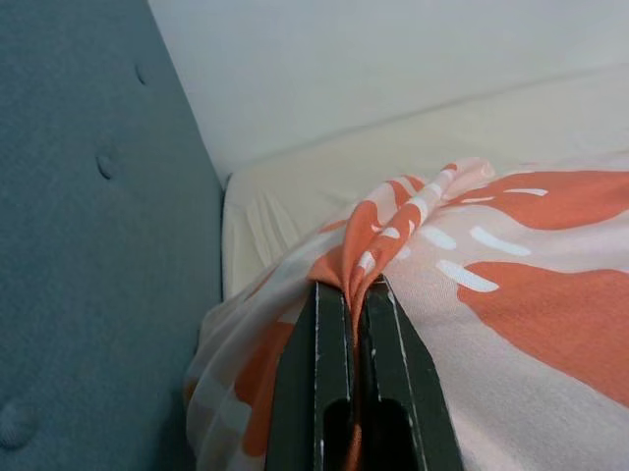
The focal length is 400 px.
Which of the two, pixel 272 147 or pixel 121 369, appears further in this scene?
pixel 272 147

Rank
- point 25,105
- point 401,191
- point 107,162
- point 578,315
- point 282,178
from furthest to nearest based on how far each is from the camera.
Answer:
point 282,178 > point 107,162 > point 25,105 > point 401,191 > point 578,315

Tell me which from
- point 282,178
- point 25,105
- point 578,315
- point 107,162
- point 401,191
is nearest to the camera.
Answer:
point 578,315

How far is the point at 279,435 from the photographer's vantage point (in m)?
0.063

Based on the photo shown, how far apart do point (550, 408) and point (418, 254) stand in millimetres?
50

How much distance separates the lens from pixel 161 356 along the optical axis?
336 mm

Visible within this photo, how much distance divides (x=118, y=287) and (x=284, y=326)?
0.224 m

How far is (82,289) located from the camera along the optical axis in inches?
9.91

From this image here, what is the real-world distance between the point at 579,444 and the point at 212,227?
57.3 centimetres

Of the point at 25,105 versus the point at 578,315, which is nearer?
the point at 578,315

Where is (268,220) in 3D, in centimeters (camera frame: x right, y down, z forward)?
(-8.3, -3.0, 73.8)

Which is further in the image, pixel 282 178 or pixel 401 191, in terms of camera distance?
pixel 282 178

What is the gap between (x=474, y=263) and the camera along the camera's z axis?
125 millimetres

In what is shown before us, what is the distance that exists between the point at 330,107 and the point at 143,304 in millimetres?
640

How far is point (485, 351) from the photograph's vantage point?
10.0cm

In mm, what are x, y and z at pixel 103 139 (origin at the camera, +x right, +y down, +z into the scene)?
(-169, -78, 324)

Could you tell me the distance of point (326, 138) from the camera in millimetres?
887

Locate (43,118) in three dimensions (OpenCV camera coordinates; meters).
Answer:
(-0.169, -0.074, 0.253)

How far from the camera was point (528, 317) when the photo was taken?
0.355 ft

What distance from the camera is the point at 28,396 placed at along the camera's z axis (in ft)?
0.634

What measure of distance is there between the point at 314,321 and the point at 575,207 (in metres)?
0.128

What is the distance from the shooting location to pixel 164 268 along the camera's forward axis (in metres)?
0.383

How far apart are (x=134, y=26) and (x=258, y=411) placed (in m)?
0.493
